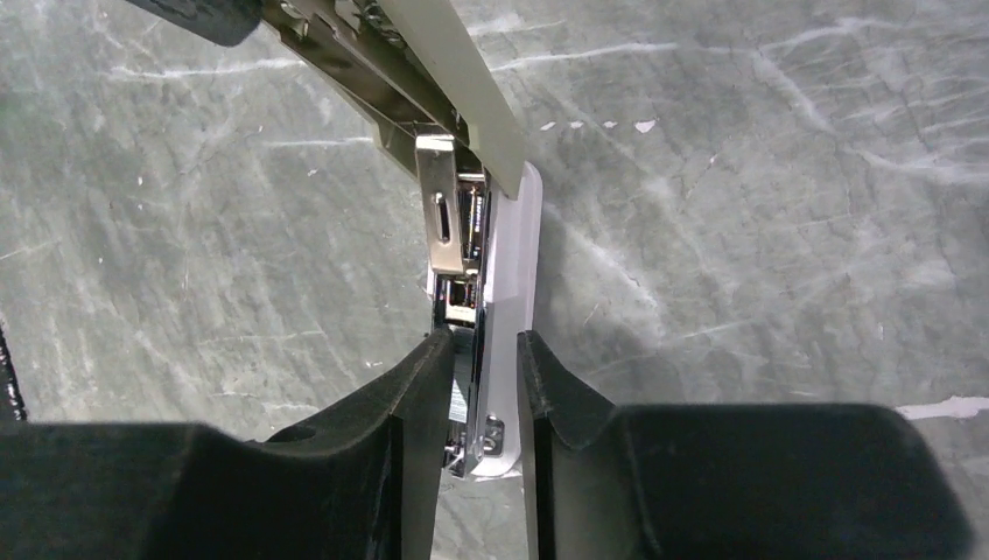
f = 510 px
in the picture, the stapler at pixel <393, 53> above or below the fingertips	above
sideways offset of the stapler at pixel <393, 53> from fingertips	1.5 centimetres left
